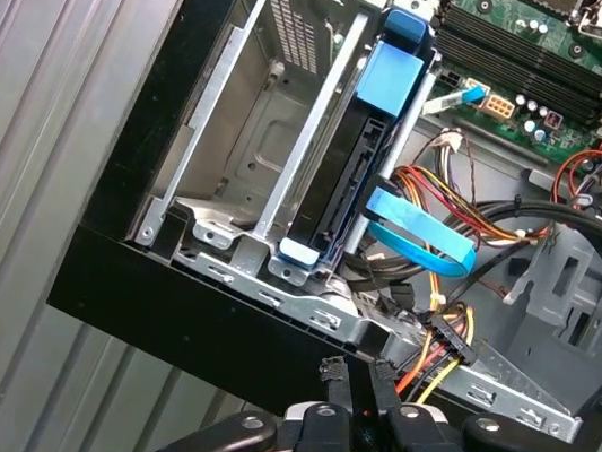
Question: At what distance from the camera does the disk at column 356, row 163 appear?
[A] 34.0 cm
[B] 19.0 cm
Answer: B

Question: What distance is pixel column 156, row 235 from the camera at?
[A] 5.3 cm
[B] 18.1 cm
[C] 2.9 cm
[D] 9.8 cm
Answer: B

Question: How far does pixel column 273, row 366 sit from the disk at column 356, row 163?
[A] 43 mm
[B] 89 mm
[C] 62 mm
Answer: B

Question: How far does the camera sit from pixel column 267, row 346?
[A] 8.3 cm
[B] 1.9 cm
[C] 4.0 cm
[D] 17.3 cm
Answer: D

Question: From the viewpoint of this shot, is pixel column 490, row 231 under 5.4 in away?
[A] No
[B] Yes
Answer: A

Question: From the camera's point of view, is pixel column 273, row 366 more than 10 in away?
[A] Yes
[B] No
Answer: B

